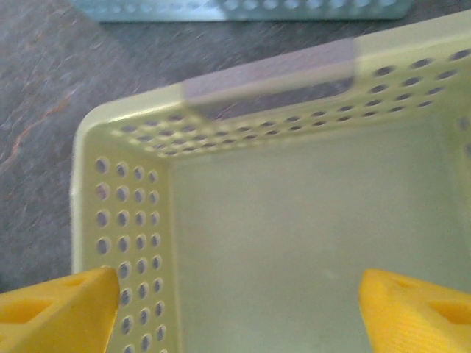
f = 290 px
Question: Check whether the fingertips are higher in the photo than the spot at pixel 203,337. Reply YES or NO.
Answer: YES

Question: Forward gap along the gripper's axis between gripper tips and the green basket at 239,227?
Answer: 10 centimetres

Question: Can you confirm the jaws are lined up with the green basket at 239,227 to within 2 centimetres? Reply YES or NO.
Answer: NO

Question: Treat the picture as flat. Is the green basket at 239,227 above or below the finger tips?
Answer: above

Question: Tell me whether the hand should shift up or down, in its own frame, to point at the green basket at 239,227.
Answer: down

